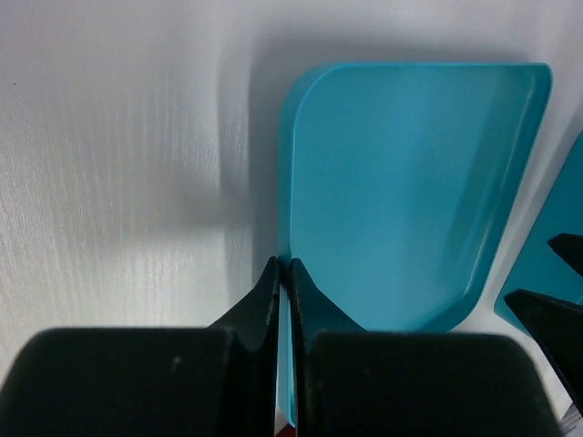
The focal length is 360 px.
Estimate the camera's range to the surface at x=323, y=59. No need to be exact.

Close to 6 inches.

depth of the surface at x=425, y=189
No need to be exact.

The camera is 8 inches from the surface at x=425, y=189.

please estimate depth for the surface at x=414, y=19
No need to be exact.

It's 6 inches away.

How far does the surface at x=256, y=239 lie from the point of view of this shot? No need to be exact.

The surface at x=256, y=239 sits about 7 inches away.

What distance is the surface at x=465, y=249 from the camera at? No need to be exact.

10 inches or so.

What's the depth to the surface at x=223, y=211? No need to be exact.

It's 6 inches away.

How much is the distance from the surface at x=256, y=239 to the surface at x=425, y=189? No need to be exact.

The distance is about 4 inches.

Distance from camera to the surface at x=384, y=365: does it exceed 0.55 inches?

Yes

